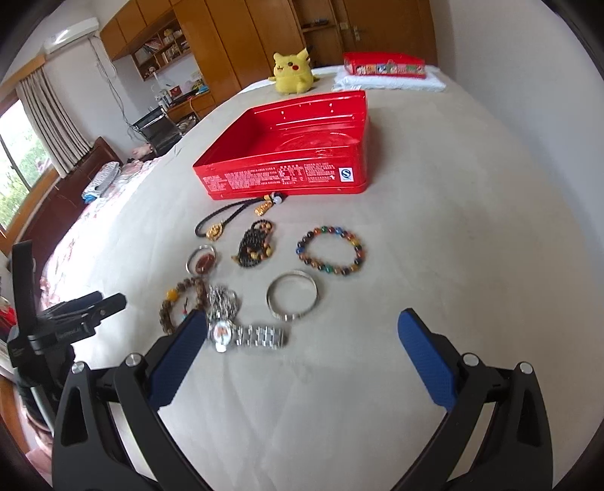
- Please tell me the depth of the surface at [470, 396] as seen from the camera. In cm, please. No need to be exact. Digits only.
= 4
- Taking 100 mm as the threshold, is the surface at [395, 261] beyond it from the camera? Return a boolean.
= true
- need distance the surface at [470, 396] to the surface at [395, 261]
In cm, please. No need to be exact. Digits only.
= 17
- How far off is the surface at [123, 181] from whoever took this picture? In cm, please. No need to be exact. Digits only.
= 165
